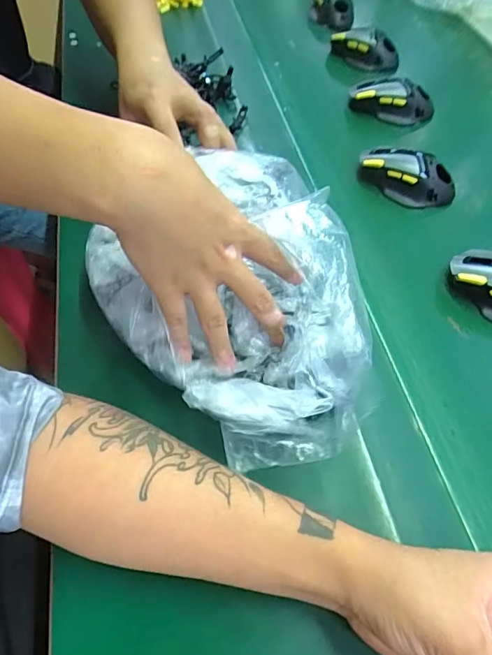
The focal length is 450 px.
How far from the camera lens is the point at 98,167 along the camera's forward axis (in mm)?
256

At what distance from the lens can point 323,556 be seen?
0.892 feet

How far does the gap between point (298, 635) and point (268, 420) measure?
139mm

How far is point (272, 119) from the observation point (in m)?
0.582

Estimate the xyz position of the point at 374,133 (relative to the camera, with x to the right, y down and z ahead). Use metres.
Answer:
(0.175, -0.264, 0.615)

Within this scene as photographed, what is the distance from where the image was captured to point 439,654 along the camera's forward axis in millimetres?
231

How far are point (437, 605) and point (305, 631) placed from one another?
10.1cm

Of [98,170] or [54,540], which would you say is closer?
[98,170]

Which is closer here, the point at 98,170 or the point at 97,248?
the point at 98,170

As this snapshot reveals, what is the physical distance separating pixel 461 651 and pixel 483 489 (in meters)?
0.160

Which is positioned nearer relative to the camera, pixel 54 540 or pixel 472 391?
pixel 54 540

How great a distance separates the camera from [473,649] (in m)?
0.223

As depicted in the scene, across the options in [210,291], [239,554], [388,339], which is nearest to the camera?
[239,554]

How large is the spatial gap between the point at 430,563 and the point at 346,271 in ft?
0.664

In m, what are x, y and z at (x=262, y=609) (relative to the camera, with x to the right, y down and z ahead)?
(0.011, 0.189, 0.304)

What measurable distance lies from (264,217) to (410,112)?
37.8 centimetres

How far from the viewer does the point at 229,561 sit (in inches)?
11.29

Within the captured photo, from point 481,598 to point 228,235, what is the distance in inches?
10.39

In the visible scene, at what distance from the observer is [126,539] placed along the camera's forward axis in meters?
0.295

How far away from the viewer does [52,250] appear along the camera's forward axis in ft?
2.610

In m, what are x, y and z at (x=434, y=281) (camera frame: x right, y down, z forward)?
(0.193, -0.047, 0.465)

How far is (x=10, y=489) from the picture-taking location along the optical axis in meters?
0.282

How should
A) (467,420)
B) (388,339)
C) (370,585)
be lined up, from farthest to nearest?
1. (388,339)
2. (467,420)
3. (370,585)
